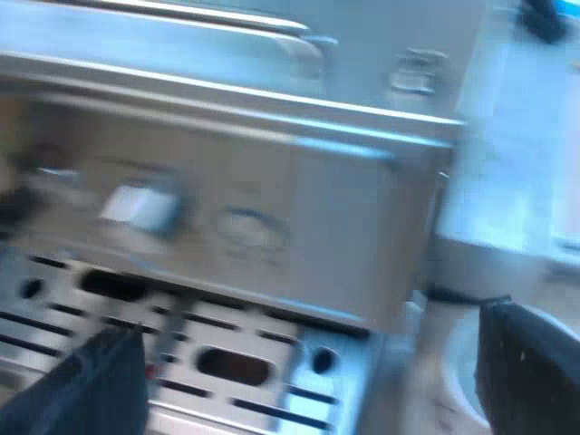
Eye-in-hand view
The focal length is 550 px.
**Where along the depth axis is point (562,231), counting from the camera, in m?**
About 0.434 m

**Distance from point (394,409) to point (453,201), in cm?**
About 15.4 cm

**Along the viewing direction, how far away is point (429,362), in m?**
About 0.379 m

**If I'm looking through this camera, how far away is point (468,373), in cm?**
About 32.9 cm

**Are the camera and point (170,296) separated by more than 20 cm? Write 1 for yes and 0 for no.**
1

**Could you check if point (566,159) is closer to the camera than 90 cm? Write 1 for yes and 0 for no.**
1

